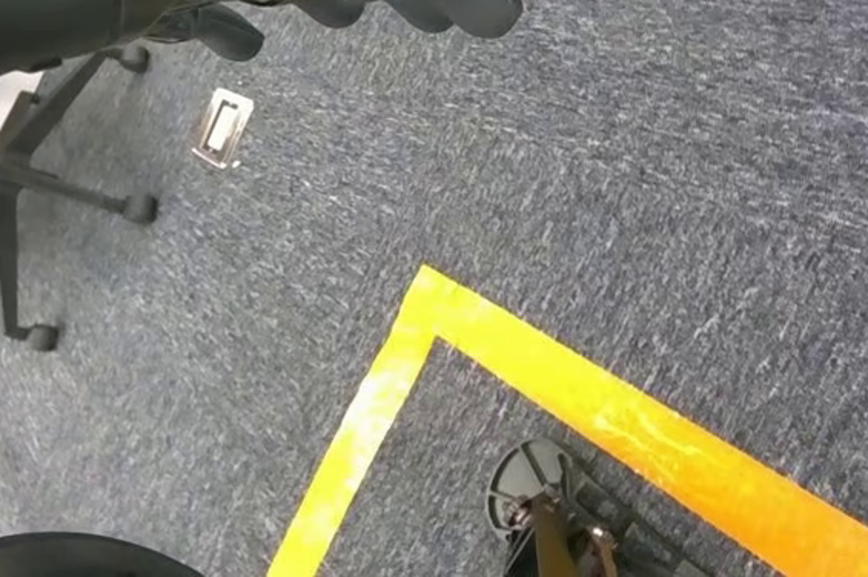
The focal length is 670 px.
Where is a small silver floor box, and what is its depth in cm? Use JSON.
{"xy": [223, 126], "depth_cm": 88.9}
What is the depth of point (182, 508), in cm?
79.7
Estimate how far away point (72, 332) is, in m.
1.06
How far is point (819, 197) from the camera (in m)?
0.45
